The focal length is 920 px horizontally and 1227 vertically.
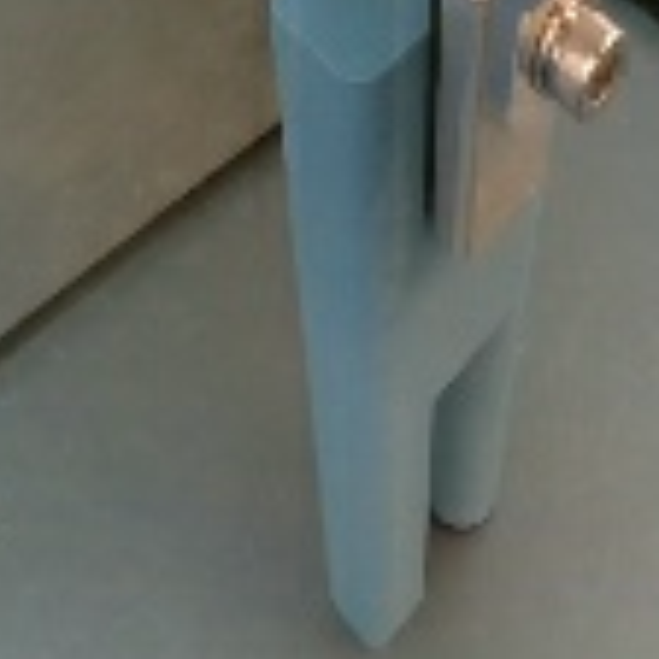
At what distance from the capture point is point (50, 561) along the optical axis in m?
0.25

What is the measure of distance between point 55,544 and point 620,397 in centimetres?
16.4

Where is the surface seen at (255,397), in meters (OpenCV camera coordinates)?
(-0.021, 0.015, 0.272)

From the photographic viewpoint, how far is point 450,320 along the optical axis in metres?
0.18

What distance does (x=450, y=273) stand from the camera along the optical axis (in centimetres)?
17.3

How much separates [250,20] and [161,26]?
0.03 m

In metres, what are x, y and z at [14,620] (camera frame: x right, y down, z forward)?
(-0.081, 0.056, 0.241)

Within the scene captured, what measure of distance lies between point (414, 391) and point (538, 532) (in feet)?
0.28

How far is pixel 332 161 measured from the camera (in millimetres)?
141

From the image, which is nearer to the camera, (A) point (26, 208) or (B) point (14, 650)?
(B) point (14, 650)

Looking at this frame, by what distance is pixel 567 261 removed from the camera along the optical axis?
0.966 ft

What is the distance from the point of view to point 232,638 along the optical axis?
0.24m

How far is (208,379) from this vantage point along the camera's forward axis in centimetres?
27.5

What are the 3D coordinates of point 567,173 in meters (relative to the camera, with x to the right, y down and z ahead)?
(0.082, -0.040, 0.313)

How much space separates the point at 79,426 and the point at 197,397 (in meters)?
0.03

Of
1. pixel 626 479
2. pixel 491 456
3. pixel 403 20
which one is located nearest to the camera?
pixel 403 20

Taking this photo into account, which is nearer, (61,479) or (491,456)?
(491,456)

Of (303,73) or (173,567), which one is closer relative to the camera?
(303,73)

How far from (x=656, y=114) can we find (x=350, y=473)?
19.1cm

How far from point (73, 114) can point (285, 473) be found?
0.10 m

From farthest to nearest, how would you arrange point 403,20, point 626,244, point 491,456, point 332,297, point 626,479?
point 626,244 > point 626,479 > point 491,456 > point 332,297 > point 403,20

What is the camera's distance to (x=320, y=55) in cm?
13.0

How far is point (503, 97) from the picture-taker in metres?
0.13
